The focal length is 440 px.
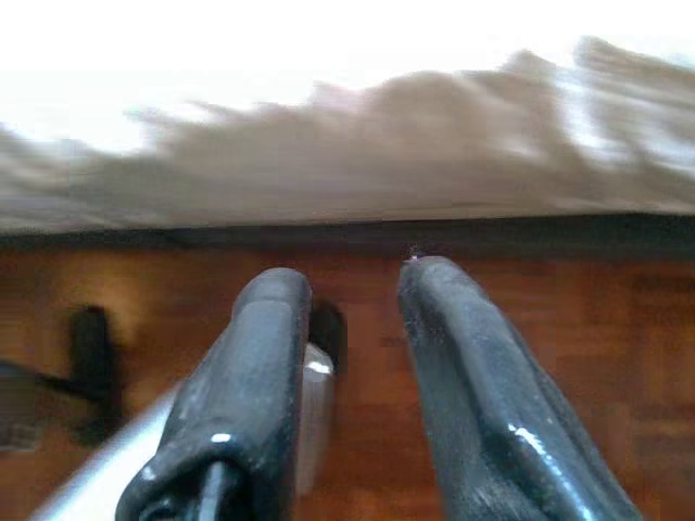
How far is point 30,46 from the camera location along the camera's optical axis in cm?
23.8

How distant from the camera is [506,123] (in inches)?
10.21

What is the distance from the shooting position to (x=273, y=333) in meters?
0.068

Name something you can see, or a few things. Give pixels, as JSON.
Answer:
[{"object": "reddish wood floor", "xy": [608, 327]}]

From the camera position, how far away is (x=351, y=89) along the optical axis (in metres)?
0.238

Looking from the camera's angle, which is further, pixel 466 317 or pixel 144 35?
pixel 144 35

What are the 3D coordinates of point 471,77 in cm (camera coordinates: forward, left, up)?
(24.0, -6.9, 9.9)

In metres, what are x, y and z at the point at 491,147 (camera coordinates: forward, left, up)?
(0.270, -0.090, 0.068)

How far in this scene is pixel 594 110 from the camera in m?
0.255

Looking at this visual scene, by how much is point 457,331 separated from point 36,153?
28.2 cm

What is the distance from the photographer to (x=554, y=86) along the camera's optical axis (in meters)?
0.246

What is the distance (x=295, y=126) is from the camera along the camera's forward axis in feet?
0.816

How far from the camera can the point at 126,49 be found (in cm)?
23.8

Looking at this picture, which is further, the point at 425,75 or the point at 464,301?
the point at 425,75

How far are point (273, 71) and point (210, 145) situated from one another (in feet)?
0.189

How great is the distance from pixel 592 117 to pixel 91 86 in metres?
0.286

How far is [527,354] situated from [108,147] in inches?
10.35
